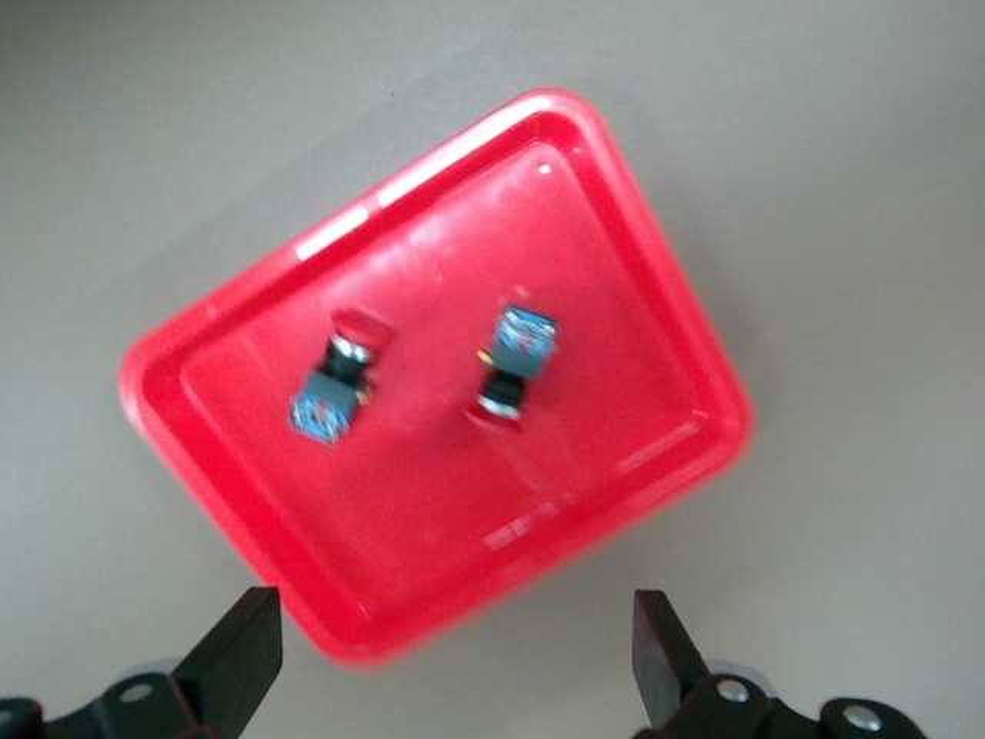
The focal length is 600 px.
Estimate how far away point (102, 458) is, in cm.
39.4
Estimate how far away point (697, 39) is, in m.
0.355
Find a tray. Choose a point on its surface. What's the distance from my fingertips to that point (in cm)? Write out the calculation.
Where the fingertips would meet: at (459, 601), depth: about 16.4 cm
Tray: at (462, 508), depth: about 41.4 cm
Forward = object depth - fingertip depth = 41.4 - 16.4 = 25.0 cm
Right of the fingertips: about -1.4 cm
Down from the fingertips: about 3.0 cm
Straight-line distance = sqrt(forward^2 + right^2 + down^2) = sqrt(25.0^2 + (-1.4)^2 + 3.0^2) = 25.2 cm
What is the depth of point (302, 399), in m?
0.362
